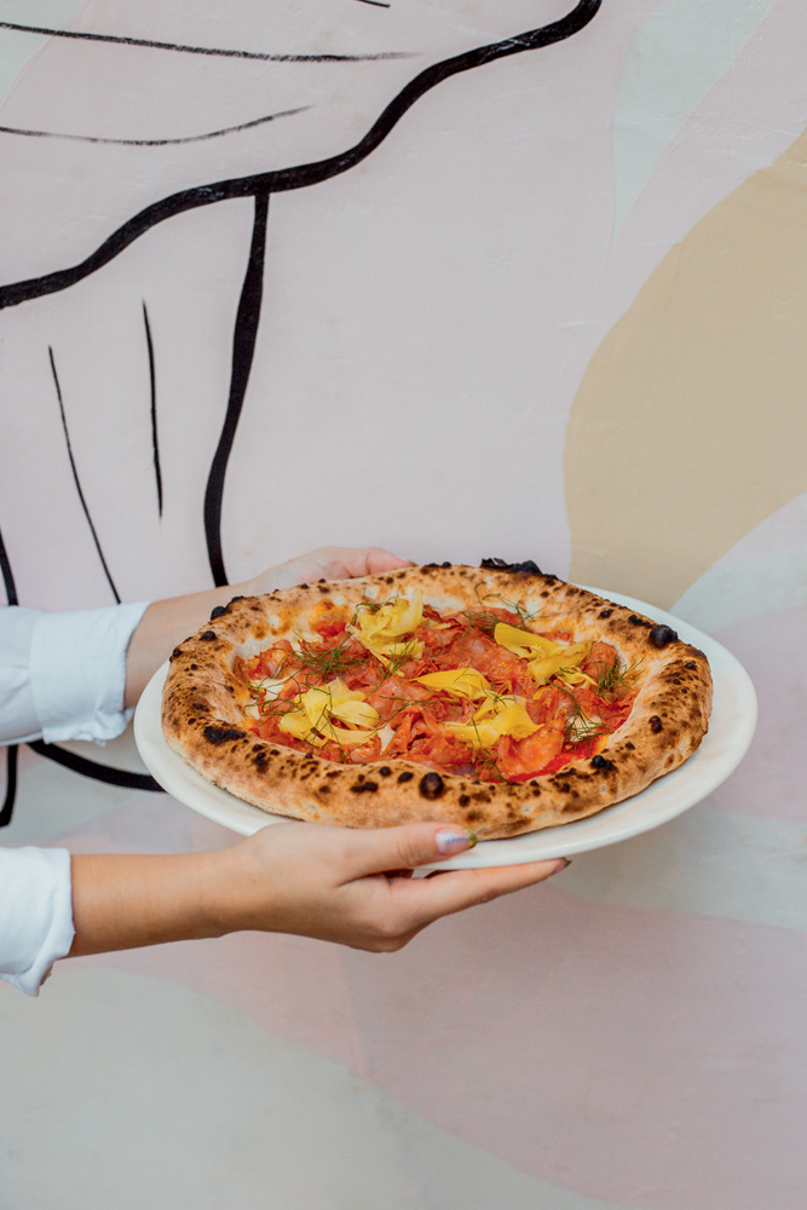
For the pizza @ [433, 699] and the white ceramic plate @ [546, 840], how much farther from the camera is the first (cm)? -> 9.8 cm
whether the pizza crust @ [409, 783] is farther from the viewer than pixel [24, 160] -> no
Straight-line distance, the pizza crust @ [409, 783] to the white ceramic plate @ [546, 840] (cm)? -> 6.8 cm
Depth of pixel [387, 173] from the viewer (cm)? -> 80.0 cm
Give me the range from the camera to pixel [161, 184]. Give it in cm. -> 83.9 cm
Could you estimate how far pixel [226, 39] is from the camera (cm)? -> 79.7 cm
